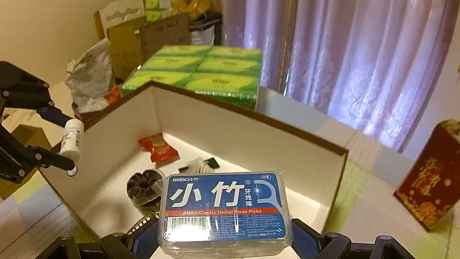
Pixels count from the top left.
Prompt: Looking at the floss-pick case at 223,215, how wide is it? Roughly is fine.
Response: 0.05 meters

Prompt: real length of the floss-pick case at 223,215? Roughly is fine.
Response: 0.07 meters

